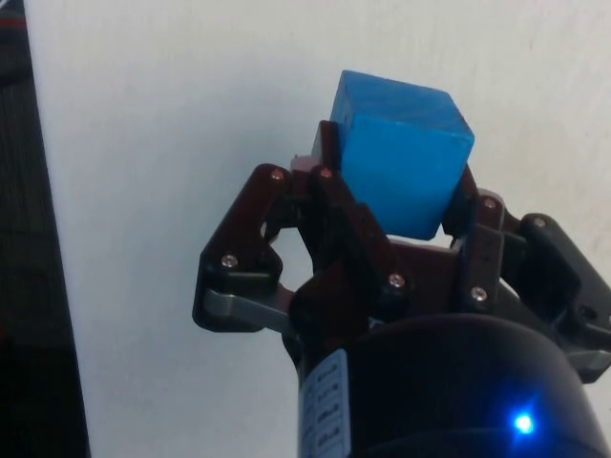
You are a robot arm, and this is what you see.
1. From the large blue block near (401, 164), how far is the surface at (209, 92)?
Around 9.0 inches, point to point.
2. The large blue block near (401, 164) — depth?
It's about 8.0 inches away.
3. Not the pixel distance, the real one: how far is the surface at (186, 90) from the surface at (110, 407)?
About 11.6 inches.
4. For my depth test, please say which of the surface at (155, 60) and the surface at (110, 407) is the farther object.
The more distant is the surface at (110, 407).
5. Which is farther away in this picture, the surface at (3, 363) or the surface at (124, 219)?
The surface at (3, 363), by depth.
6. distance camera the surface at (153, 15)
Its depth is about 14.9 inches.
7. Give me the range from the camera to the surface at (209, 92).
15.6 inches, roughly.
